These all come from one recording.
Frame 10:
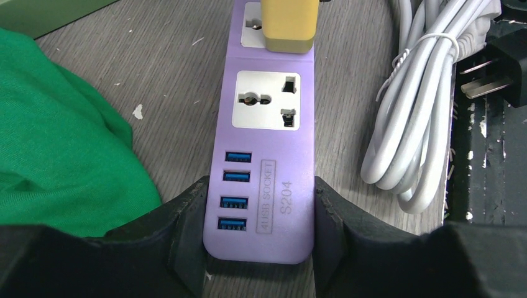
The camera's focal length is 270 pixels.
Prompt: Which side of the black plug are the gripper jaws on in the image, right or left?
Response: left

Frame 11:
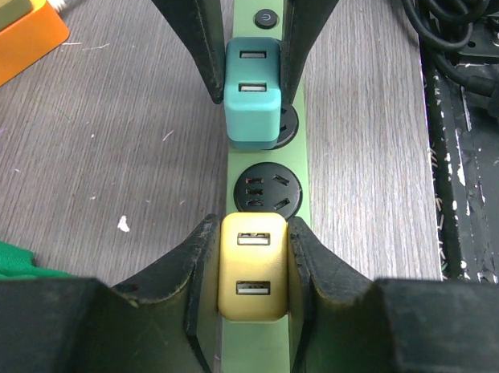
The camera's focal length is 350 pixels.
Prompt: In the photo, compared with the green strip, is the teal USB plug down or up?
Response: up

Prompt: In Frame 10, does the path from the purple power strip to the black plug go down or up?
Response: up

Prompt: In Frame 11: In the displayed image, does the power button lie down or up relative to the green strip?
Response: up

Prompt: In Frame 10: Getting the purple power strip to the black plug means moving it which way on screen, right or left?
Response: right

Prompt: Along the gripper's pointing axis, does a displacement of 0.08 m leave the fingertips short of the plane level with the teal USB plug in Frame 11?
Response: no

